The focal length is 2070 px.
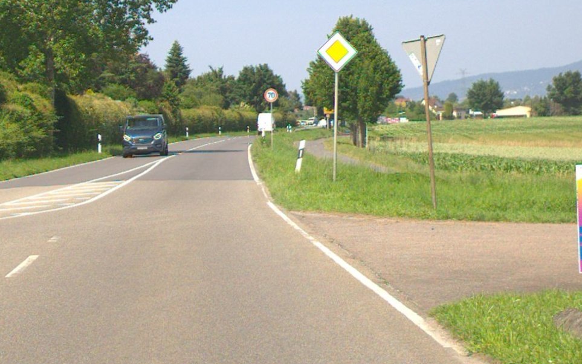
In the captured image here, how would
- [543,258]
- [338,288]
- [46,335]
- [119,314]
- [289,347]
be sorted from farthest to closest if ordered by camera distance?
[543,258], [338,288], [119,314], [46,335], [289,347]

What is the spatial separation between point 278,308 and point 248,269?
4.05 metres

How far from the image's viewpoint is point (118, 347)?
13.5 m

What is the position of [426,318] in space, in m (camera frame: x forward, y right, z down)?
(15.03, 0.98, 0.98)

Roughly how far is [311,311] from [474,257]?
21.2 ft

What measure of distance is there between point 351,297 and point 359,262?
162 inches

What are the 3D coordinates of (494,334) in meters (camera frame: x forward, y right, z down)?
(13.13, 1.28, 0.95)

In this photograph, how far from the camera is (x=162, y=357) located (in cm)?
1296

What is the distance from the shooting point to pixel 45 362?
12765mm

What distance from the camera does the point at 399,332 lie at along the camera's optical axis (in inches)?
557

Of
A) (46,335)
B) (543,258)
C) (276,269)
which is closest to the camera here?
(46,335)

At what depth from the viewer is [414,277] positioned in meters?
19.0

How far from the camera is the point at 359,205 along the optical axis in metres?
32.4

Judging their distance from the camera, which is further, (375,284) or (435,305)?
(375,284)

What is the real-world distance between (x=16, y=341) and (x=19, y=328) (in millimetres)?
883

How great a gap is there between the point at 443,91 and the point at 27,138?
154 ft

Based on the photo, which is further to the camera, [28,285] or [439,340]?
[28,285]

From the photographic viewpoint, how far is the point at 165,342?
13.7 metres

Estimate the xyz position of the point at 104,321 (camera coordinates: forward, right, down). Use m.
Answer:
(15.27, -1.38, 1.02)

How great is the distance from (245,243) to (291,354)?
1115 centimetres

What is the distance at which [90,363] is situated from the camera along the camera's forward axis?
1266 cm

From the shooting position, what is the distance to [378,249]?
23.0 metres

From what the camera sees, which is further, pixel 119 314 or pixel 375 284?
pixel 375 284
